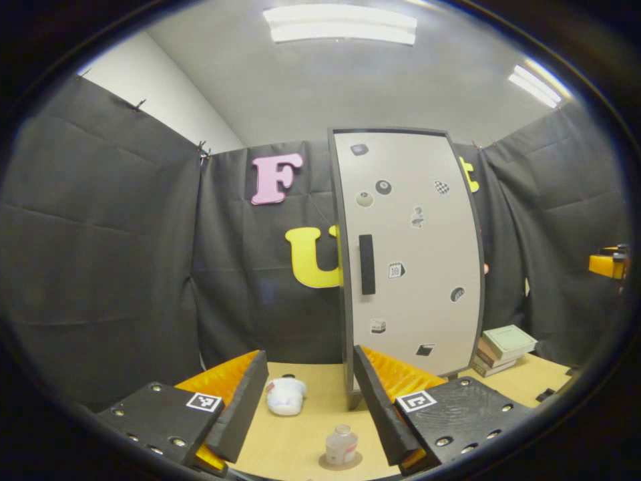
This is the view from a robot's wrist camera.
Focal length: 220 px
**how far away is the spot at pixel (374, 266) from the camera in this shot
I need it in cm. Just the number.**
50.3

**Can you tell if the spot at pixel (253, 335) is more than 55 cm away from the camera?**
yep

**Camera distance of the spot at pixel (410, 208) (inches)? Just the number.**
20.5

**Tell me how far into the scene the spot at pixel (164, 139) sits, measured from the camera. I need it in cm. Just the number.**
84.4

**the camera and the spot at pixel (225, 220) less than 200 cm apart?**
yep

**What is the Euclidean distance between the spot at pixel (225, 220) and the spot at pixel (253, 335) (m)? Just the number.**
0.724

